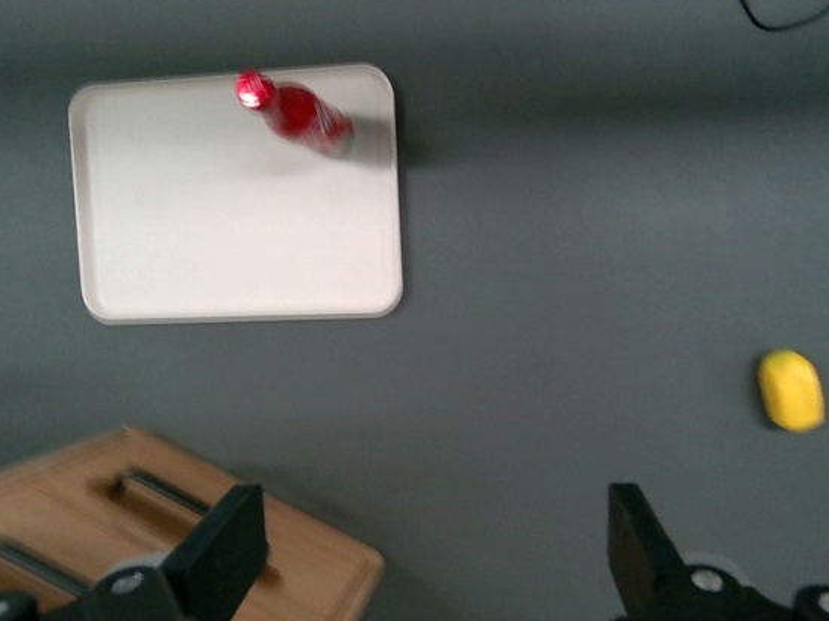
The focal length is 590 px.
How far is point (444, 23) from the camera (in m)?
0.613
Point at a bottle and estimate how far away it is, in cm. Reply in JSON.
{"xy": [296, 112], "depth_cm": 50.0}
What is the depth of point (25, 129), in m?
0.666
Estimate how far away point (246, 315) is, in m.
0.655
